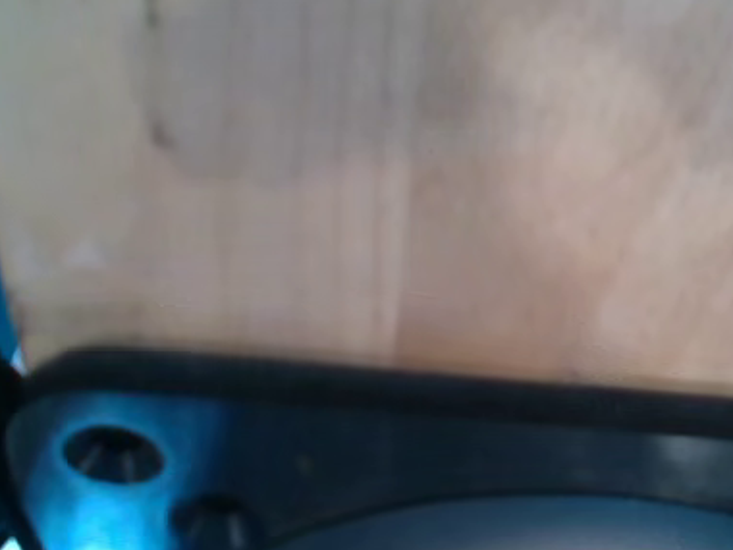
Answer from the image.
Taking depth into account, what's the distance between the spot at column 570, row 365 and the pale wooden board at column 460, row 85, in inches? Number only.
1.6
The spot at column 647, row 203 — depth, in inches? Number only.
4.7
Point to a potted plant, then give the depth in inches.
not in this picture
